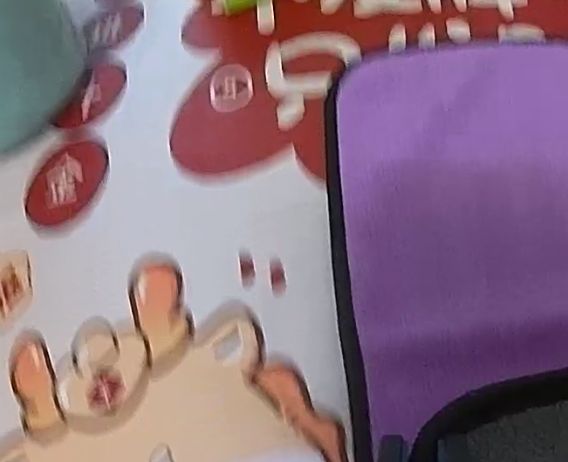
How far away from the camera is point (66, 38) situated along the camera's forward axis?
307 mm

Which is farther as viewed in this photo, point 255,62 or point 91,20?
point 91,20

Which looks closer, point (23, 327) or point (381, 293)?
point (381, 293)

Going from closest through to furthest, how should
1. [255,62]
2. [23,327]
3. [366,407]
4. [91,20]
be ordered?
[366,407] → [23,327] → [255,62] → [91,20]

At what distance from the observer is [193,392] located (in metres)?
0.221

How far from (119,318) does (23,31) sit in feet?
0.573

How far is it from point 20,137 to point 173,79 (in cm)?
10.2

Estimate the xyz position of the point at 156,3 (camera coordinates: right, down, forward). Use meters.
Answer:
(-0.102, -0.170, 0.372)

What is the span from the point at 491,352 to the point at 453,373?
0.062 ft

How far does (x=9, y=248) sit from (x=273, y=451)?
0.619 ft

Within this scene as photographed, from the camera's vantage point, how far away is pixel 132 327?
0.241 meters

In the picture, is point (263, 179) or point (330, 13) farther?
point (330, 13)

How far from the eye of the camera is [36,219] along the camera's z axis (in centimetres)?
28.4

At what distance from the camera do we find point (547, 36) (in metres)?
0.305

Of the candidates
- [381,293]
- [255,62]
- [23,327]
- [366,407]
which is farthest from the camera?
[255,62]

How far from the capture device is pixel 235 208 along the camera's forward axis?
26.4 cm

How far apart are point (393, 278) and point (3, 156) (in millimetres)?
261

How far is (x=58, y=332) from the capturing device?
247 millimetres

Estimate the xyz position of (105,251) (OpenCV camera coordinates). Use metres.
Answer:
(-0.092, 0.008, 0.264)

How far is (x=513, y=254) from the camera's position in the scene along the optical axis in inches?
8.84

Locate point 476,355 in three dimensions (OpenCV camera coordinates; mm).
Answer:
(78, 50, 204)

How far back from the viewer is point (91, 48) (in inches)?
14.05

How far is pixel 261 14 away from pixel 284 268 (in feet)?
0.629
